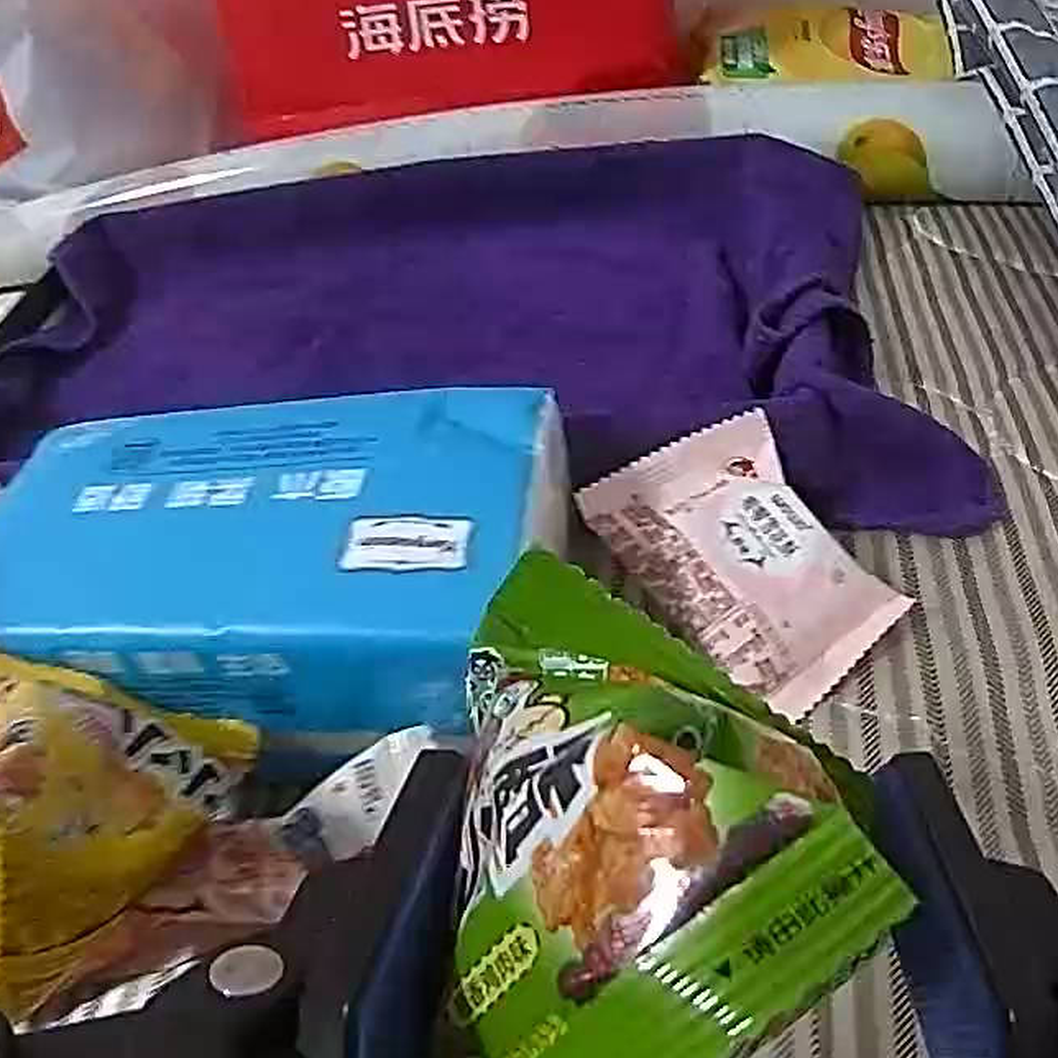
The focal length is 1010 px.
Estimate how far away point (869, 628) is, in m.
0.25
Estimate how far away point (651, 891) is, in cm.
8.2
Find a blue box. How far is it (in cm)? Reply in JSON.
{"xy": [293, 569], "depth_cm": 20.1}
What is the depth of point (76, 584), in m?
0.20
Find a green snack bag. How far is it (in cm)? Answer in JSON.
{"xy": [676, 873], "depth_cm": 8.3}
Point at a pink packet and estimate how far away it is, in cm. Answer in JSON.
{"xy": [740, 569], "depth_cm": 24.6}
